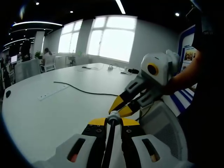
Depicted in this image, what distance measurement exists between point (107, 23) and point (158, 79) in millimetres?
3071

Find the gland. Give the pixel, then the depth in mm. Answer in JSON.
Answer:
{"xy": [114, 118], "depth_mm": 109}

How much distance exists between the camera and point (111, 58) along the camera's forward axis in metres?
2.499

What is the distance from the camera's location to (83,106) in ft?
1.282

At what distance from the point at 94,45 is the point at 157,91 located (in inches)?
119.38

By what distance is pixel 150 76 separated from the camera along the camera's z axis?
0.158 m

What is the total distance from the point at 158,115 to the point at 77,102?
44.8 cm

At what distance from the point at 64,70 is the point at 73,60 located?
87.90 inches

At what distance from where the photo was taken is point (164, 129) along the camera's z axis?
0.674 feet

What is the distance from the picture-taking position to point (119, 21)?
6.313 feet

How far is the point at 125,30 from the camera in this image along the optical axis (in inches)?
78.09

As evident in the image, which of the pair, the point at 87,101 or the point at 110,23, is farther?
the point at 110,23

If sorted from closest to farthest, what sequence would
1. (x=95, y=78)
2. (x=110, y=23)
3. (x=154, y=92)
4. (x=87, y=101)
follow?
(x=154, y=92) → (x=87, y=101) → (x=95, y=78) → (x=110, y=23)

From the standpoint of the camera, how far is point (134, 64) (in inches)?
87.32

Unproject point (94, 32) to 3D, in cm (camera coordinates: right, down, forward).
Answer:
(-79.8, -215.8, 242.6)

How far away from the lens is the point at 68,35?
9.380ft

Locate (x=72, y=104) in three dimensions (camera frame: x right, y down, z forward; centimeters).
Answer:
(-23.9, 11.4, 37.8)

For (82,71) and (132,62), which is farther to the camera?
(132,62)
